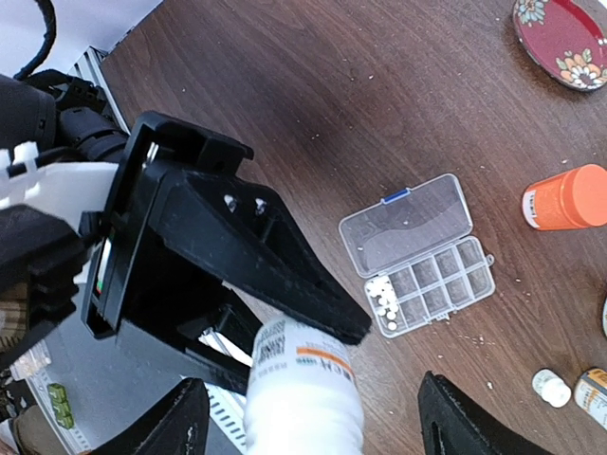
**With respect to the camera, is the white bottle seen at <304, 408> moved farther or closer when it's brought to the pill organizer seen at <410, 244>?**
Farther.

**Which way, right or left, must a person slide the orange bottle seen at <567, 201> in this image to put it in line with the gripper?**
Left.

**What lateral direction in this image must the pill organizer seen at <410, 244> travel to become aligned with the gripper?**
Left.

